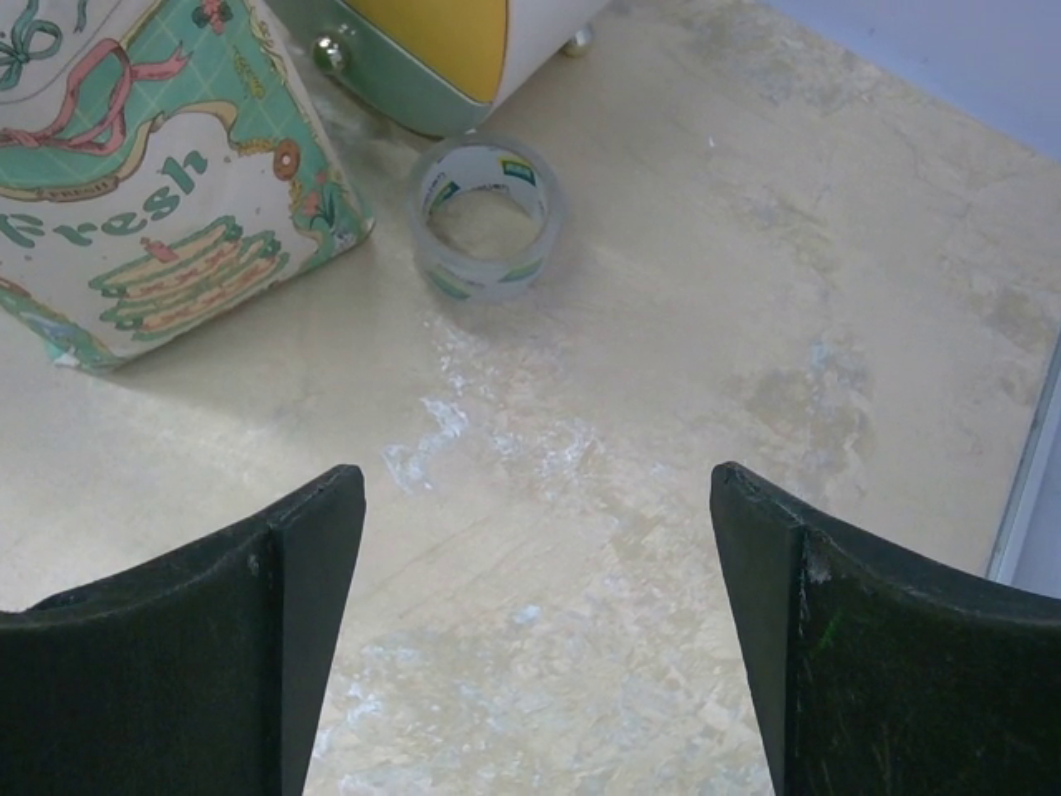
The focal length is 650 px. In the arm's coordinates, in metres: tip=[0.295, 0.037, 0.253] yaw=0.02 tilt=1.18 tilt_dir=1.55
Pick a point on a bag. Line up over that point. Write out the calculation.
Bag: pixel (158, 184)
Where the gripper would land: (497, 552)
Offset right in the image ≈ -0.141 m
Offset up in the image ≈ 0.128 m
Image right, in the arm's axes = (cos(yaw), sin(yaw)) = (cos(0.02), sin(0.02)) = (1.000, 0.020)
Image up, in the arm's axes = (-sin(yaw), cos(yaw)) = (-0.020, 1.000)
Move = offset right × image right + offset up × image up = -0.141 × (1.000, 0.020) + 0.128 × (-0.020, 1.000) = (-0.144, 0.125) m
New position = tip + move = (0.295, 0.037) + (-0.144, 0.125) = (0.151, 0.162) m
Length of the move = √((-0.144)² + 0.125²) = 0.191 m
Already lined up (within 0.02 m)? 0.191 ≥ 0.02, so no
